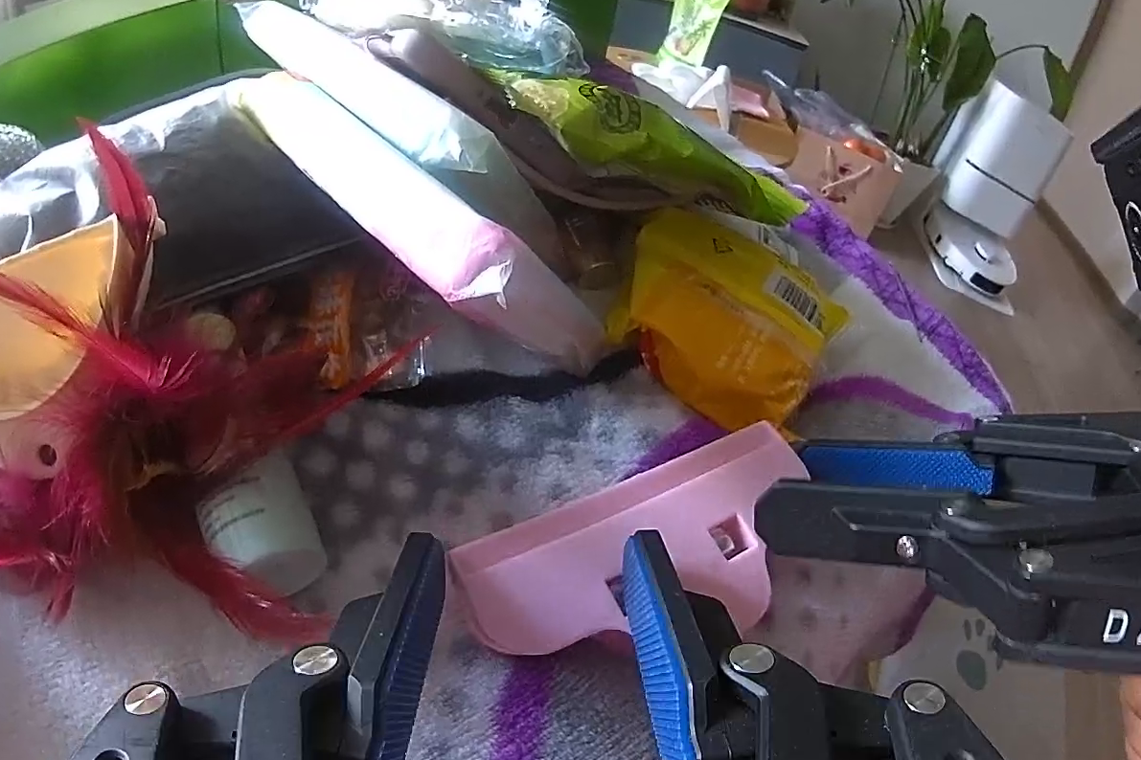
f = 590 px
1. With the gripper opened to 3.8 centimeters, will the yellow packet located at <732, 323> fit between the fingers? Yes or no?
No.
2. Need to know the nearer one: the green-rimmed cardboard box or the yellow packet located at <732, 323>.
The yellow packet.
